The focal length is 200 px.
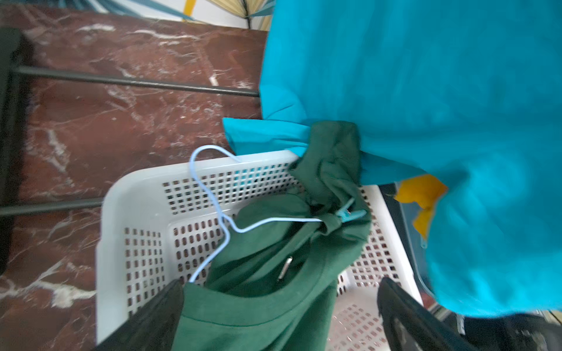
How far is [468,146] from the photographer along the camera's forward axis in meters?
0.151

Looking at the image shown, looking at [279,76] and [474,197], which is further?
[279,76]

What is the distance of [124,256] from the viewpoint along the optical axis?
184mm

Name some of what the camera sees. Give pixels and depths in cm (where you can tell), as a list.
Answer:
- teal clothespin (349, 214): 28.2 cm
- light blue hanger (225, 218)

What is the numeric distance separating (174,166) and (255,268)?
0.151m

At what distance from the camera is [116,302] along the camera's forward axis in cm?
16.8

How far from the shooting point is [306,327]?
22.0 centimetres

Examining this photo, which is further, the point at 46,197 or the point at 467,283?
the point at 46,197

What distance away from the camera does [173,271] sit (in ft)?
0.877

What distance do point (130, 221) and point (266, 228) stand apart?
154 mm

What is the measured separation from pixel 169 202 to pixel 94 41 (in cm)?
33.0

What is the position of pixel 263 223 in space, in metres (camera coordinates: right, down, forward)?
(-0.023, 0.063, 0.273)

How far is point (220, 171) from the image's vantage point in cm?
24.8

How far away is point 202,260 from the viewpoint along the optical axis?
0.289 meters

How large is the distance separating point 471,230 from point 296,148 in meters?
0.200

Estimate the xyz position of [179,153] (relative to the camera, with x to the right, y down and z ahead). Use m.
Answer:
(-0.172, -0.034, 0.333)

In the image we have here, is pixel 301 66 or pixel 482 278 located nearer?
pixel 482 278

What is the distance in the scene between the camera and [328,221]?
273 millimetres
